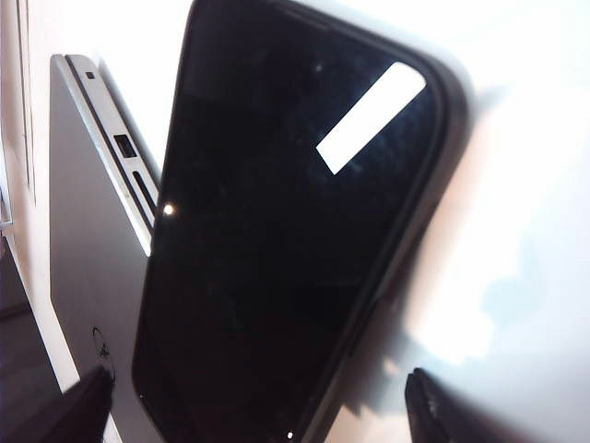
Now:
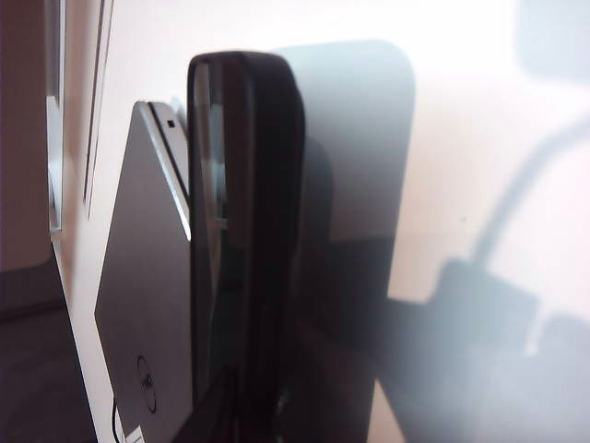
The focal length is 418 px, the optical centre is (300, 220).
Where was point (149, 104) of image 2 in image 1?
[66, 57]
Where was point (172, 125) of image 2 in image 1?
[92, 77]
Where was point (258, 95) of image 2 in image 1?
moved
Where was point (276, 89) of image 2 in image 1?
moved
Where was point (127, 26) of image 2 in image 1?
out of view
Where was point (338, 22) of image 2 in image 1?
out of view
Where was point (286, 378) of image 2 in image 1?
on the gripper
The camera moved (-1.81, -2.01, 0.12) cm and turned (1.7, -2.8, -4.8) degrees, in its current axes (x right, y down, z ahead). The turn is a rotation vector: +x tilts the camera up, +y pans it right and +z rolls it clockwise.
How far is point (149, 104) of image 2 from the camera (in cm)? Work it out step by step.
In image 1: (66, 57)
Lens distortion: small
Corrected for the turn = (66, 57) rotated by (-1.7, 2.8, 4.8) degrees = (108, 58)
Disparity in y = 58 - 104 = -46 px
Pixels from centre = 58 - 220 = -162 px
Depth = (focal length * move down - pixels from centre * move ahead) / disparity = (418 * (-2.01) - (-162) * 0.12) / (-46) = (-840.18 - (-19.44)) / (-46) = -820.74 / (-46) = 17.8 cm
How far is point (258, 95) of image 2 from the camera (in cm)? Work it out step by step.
In image 1: it moved, so can't triangulate
Estimated depth ~ 7.5 cm
